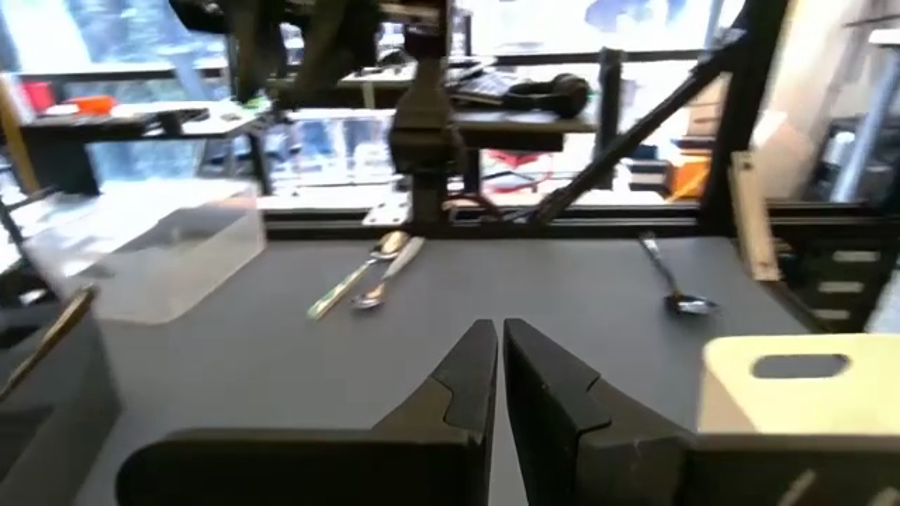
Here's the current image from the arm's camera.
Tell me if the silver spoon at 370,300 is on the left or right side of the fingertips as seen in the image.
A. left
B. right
A
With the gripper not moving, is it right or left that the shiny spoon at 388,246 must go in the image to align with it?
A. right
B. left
A
